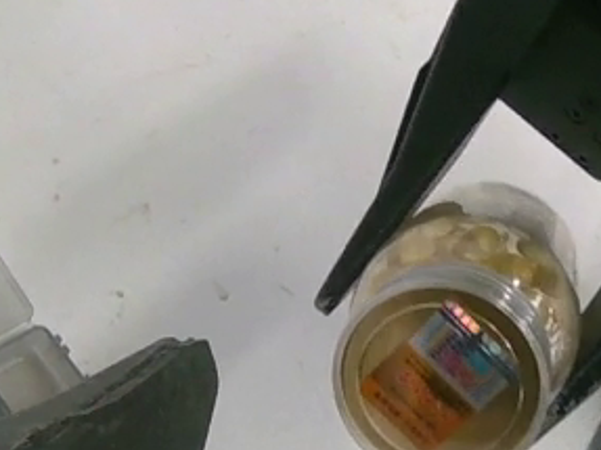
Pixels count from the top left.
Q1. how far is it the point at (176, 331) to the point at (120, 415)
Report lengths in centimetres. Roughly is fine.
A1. 24

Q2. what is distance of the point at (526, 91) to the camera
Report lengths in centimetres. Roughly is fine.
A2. 21

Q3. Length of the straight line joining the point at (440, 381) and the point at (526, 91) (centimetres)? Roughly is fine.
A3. 10

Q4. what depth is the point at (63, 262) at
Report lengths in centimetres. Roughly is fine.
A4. 34

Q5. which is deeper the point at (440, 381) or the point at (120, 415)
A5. point at (440, 381)

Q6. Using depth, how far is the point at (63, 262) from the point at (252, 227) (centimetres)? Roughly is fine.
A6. 8

